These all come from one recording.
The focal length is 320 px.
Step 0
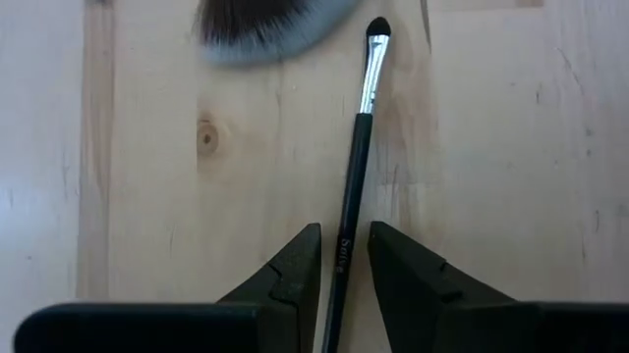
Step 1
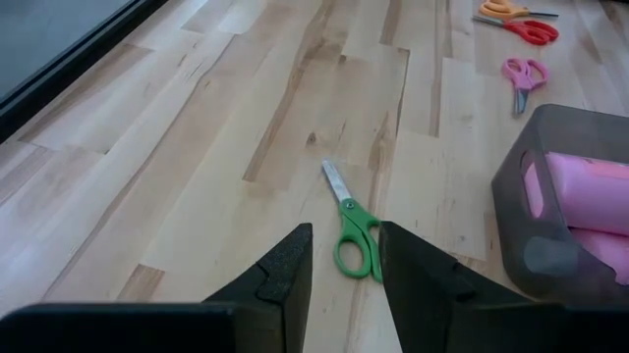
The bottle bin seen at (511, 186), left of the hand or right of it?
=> right
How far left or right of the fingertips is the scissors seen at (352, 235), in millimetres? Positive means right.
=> 19
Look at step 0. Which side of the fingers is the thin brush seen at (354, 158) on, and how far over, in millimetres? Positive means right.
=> 3
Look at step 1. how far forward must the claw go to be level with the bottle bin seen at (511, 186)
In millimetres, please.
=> 150
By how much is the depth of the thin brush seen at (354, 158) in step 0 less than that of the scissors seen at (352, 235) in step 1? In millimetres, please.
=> 149
